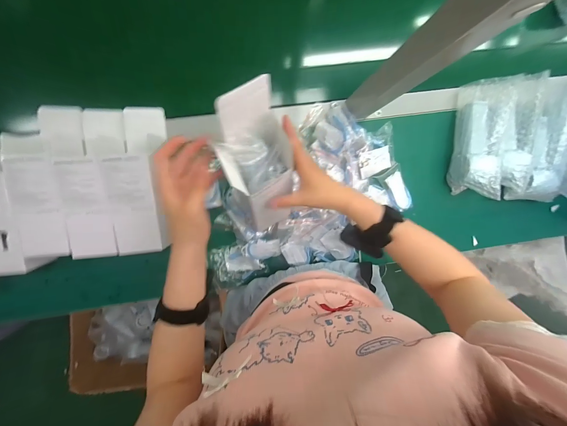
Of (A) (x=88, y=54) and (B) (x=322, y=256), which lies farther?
(A) (x=88, y=54)

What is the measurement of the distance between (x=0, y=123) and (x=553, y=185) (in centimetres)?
126.3

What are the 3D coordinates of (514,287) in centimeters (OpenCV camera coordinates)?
(88.8, 28.4, 97.3)

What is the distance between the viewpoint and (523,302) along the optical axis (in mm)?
980

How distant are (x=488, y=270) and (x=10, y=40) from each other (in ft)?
5.559

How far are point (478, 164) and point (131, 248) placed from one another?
631mm

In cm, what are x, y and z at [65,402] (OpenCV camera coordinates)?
(-113.6, 98.6, 132.0)

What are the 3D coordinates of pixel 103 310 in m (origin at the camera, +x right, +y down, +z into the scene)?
(-0.761, 0.411, 1.070)

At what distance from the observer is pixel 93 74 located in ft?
2.303

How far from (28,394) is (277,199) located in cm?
178.0

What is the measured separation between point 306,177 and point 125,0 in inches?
30.17

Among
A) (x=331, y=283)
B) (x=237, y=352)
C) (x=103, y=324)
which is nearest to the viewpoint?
(x=237, y=352)

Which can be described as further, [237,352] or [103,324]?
[103,324]

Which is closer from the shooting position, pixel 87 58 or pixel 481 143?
pixel 481 143

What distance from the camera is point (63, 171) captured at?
1.291 feet

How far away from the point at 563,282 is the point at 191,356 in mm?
1252

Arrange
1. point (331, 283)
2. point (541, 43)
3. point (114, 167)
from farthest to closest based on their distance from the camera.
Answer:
point (541, 43), point (114, 167), point (331, 283)

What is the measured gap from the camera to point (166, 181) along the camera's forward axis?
28.6 cm

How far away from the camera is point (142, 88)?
0.790 metres

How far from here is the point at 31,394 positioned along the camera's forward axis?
4.102ft

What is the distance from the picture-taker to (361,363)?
185 mm

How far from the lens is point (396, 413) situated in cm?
14.5

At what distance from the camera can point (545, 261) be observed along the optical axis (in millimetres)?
894
